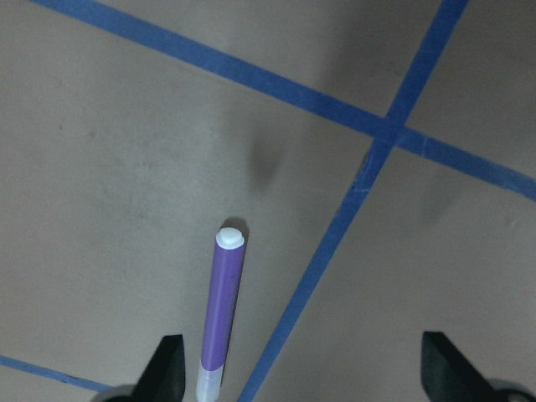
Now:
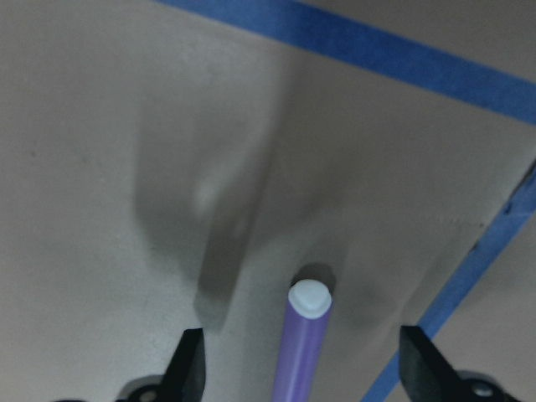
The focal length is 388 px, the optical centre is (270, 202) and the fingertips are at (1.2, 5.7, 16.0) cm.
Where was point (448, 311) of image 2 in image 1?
[327, 258]
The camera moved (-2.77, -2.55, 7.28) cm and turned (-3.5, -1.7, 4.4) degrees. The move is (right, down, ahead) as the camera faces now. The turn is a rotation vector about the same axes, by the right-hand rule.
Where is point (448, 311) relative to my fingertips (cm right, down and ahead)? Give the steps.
Match in image 1: (327, 258)
Lens distortion: small
Without the rotation = (327, 258) rotated by (3.5, 1.7, -4.4) degrees = (342, 229)
Disparity in x = 342 - 448 = -106 px
Pixels from centre = 342 - 270 = 72 px
Depth = (focal length * move right - pixels from centre * move ahead) / disparity = (388 * (-2.77) - 72 * 7.28) / (-106) = (-1074.76 - 524.16) / (-106) = -1598.92 / (-106) = 15.1 cm
Right of the camera = (x - centre x) * depth / focal length = (448 - 270) * 15.1 / 388 = 6.9 cm
Down from the camera = (y - centre y) * depth / focal length = (311 - 202) * 15.1 / 388 = 4.2 cm
From the fingertips = (right, down, depth) - fingertips = (6.9, 4.2, 15.1) - (1.2, 5.7, 16.0) = (5.7, -1.5, -0.9) cm
Would closing now pinch that exact spot? no
